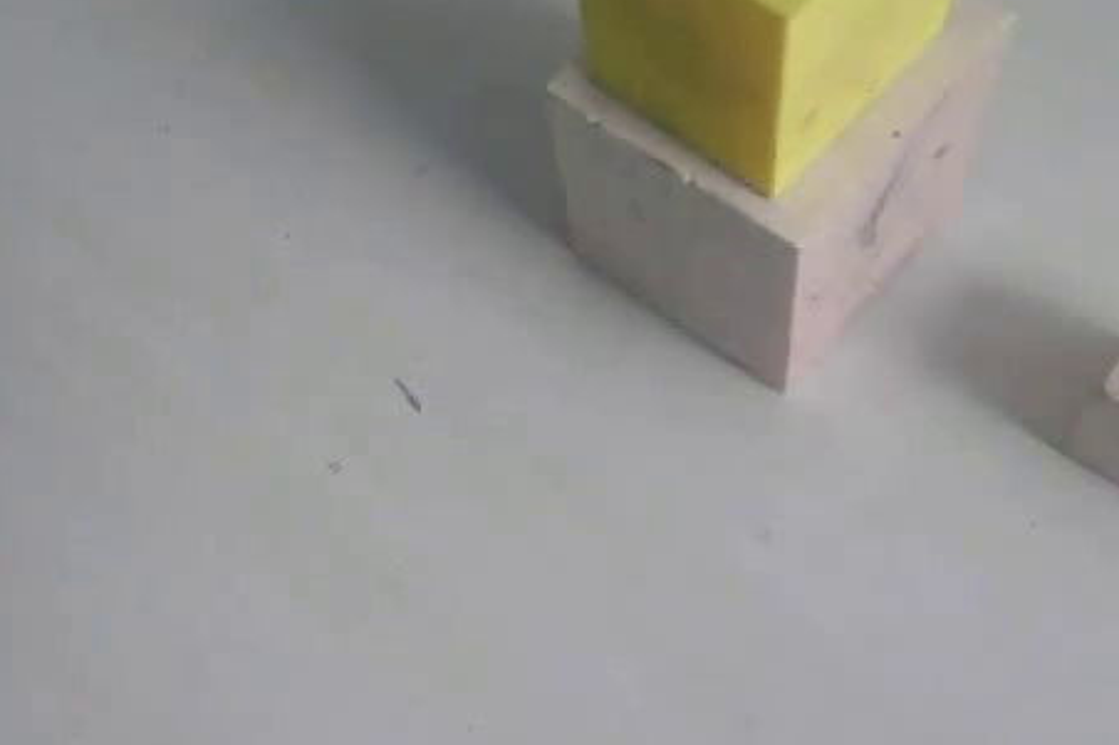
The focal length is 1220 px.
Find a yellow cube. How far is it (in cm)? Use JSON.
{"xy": [753, 68], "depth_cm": 25.3}
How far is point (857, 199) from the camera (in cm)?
29.0
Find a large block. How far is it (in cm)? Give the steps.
Position in the image: (763, 278)
Endpoints: (576, 243), (960, 183)
Apparent span = sqrt((960 - 576)^2 + (243 - 183)^2) = 389 px
Physical span ≈ 10.7 cm
Distance from the camera = focal length * physical span / apparent span = 1220 * 10.7 / 389 = 33.6 cm
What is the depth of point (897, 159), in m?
0.29
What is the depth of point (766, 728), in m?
0.32
